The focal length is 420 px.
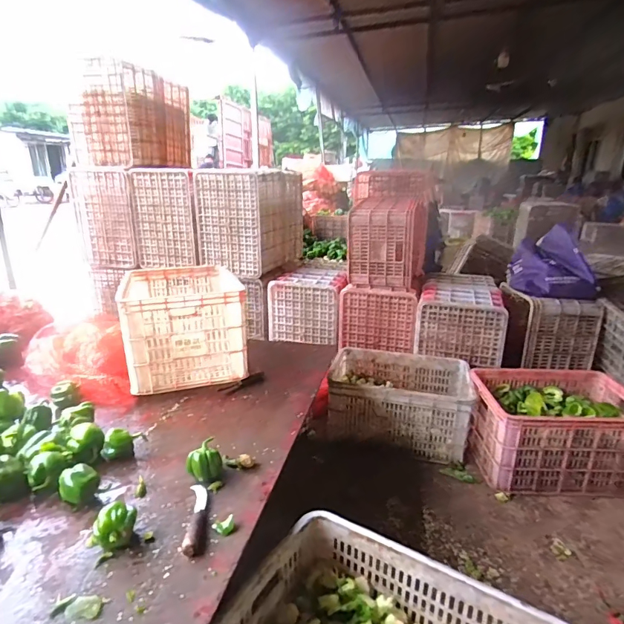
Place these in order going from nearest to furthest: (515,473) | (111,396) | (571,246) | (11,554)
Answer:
(11,554)
(111,396)
(515,473)
(571,246)

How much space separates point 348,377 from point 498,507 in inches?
29.94

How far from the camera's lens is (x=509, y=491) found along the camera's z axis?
1323mm

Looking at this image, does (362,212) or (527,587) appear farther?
(362,212)

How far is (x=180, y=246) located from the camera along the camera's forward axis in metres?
2.078

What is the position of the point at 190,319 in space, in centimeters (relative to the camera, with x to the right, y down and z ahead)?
(-35.9, 2.3, 125.3)

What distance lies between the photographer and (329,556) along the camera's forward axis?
87.2cm

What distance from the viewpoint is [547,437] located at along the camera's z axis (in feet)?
4.230

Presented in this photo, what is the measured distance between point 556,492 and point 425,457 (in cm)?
40.7

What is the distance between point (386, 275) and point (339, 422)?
668 mm

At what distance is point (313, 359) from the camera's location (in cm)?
171.1

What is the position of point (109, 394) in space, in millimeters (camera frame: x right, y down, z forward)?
(-571, 233, 1193)

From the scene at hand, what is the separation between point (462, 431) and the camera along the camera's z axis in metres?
1.433

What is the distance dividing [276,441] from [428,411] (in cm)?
53.4

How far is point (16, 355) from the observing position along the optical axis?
145.1 centimetres

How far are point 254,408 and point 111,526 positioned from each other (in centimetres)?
62.5

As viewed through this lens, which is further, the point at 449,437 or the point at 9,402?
the point at 449,437

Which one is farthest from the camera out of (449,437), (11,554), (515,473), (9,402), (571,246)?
(571,246)

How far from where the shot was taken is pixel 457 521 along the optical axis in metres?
1.264

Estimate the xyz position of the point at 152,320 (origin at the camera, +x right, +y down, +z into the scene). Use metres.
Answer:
(-0.454, 0.024, 1.206)

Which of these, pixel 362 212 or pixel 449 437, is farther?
pixel 362 212

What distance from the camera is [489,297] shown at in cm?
171.6

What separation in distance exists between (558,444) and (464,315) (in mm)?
538
